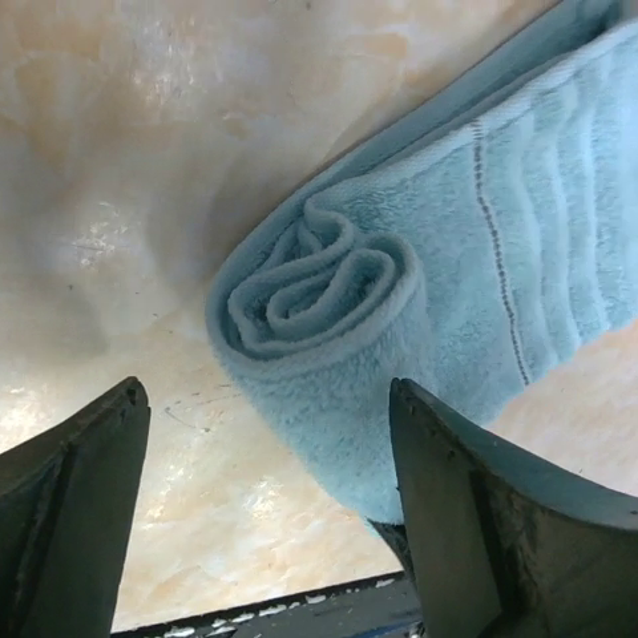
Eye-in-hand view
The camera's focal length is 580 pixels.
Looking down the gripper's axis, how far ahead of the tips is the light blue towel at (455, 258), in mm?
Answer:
54
